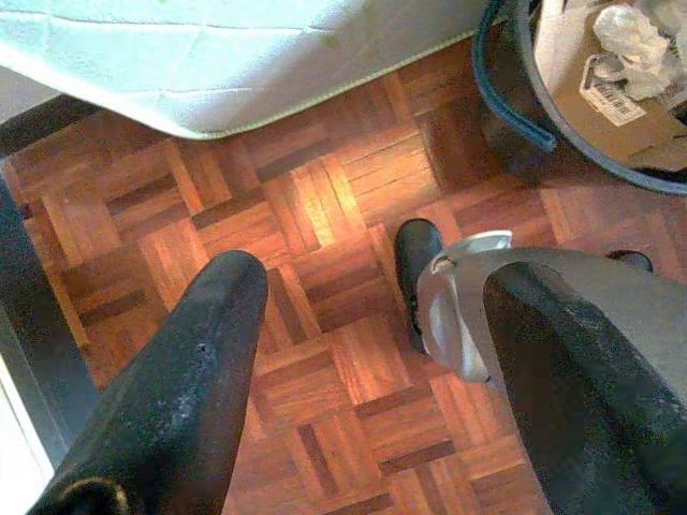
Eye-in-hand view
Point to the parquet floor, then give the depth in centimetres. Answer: x=321, y=215, 65.6 centimetres
